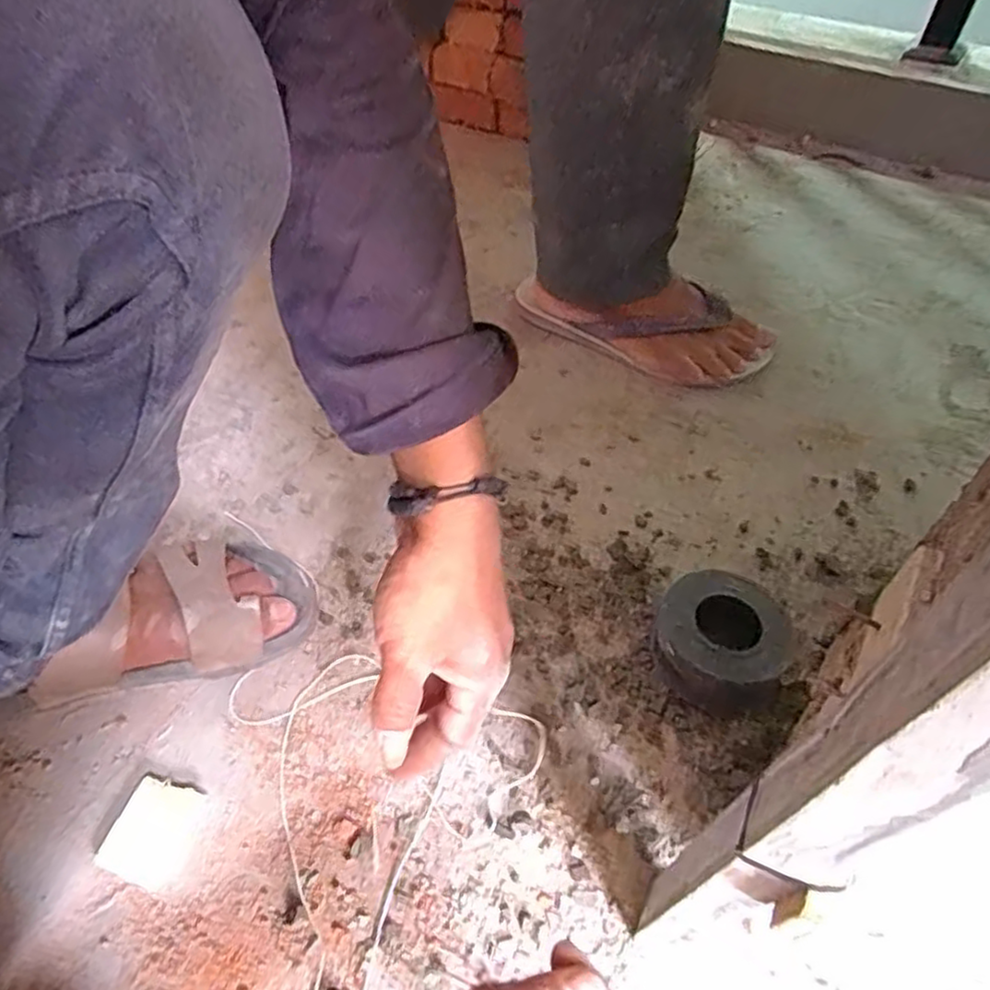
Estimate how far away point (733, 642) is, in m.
0.436
